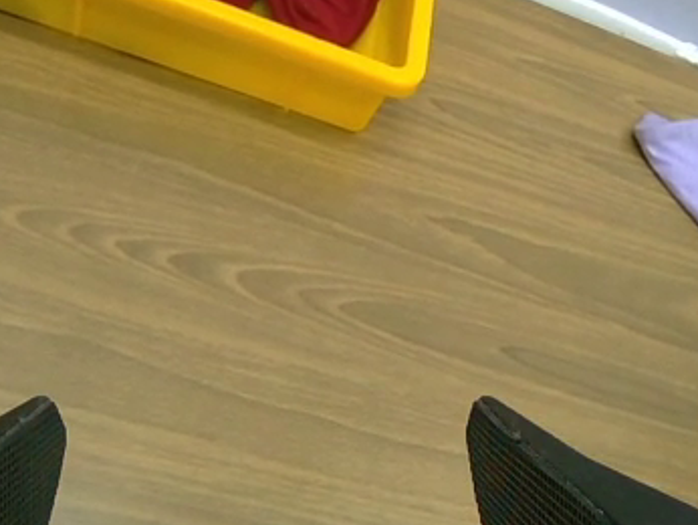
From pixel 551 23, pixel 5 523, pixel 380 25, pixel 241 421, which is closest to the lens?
pixel 5 523

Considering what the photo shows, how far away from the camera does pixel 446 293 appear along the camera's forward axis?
449mm

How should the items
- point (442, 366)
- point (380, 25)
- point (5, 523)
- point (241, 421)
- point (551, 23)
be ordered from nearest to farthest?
point (5, 523) → point (241, 421) → point (442, 366) → point (380, 25) → point (551, 23)

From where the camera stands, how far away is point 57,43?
1.452 feet

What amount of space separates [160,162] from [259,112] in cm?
7.3

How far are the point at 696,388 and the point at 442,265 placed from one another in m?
0.171

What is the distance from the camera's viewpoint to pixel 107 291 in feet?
1.238

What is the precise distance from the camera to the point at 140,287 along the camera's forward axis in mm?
385

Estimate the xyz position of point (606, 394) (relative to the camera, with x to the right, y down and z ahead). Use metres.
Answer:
(0.145, 0.075, 0.452)

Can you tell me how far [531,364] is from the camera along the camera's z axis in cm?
44.5

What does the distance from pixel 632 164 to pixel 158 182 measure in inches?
12.98

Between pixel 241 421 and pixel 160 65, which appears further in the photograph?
pixel 160 65

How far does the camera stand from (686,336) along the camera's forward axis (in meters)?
0.498

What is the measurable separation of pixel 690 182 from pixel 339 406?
12.67 inches

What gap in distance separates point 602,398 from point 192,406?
232mm

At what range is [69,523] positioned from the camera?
1.042ft

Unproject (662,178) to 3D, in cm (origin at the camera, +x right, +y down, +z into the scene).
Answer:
(21.5, -5.7, 56.4)

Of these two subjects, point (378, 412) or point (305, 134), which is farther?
point (305, 134)

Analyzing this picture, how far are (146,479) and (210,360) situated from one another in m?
0.066

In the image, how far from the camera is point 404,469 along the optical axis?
385mm

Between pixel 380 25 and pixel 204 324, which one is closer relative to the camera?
pixel 204 324

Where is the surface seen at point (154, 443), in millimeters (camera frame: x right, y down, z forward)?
(-88, 82, 348)

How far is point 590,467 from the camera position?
107 mm
